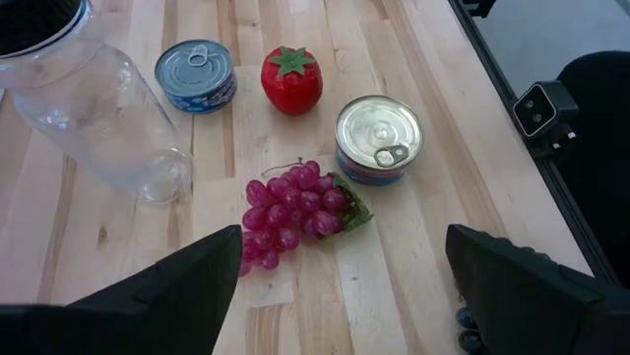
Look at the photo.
Depth ordering question: the strawberry at (291, 79) in front of pixel (336, 43) relative to the camera?
1: Yes 2: No
1: Yes
What depth does the camera see pixel (255, 50) at?
1: 87.7cm 2: 128.3cm 3: 59.9cm 4: 40.9cm
4: 40.9cm
Depth to pixel (394, 243), please.
1: 30.0cm 2: 19.0cm 3: 47.3cm
1: 30.0cm
What distance is pixel (534, 52) from the camera at?
1: 248.9cm 2: 159.6cm 3: 388.1cm
2: 159.6cm
Is it the case that pixel (402, 23) is closer to the camera than pixel (373, 333)?
1: Yes 2: No
2: No
How far does pixel (177, 118) lie from the point of view of this shot?
1: 35.9cm 2: 24.0cm 3: 16.0cm
1: 35.9cm
The strawberry at (291, 79) to pixel (373, 333), how far?
1: 3.3cm 2: 6.4cm 3: 12.5cm 4: 24.4cm
4: 24.4cm
Find the distance between pixel (255, 50) and pixel (336, 43).
1: 77.4cm 2: 20.5cm 3: 39.8cm 4: 10.5cm
4: 10.5cm
